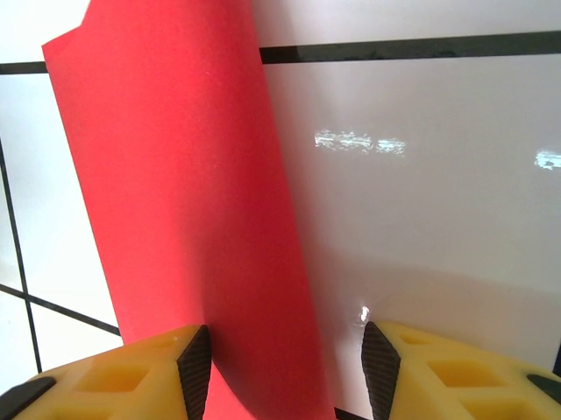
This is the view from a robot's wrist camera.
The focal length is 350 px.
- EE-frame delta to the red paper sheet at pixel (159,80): Left 3.7 centimetres; up 6.2 centimetres; forward 3.7 centimetres.
